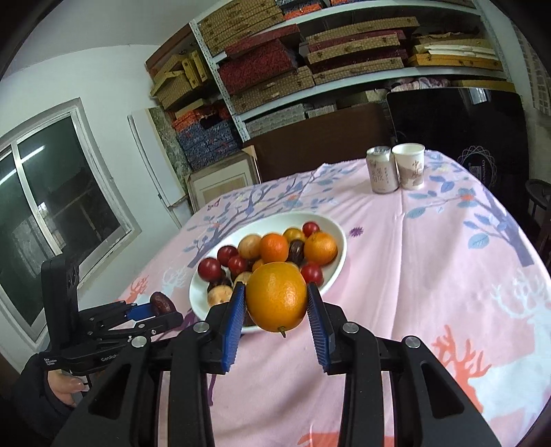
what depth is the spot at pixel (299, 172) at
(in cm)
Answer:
126.6
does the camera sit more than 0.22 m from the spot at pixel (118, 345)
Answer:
No
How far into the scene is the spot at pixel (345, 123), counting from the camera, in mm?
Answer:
1020
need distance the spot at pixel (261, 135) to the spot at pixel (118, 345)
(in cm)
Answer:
133.3
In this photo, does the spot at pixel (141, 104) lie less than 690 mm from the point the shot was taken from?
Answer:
No
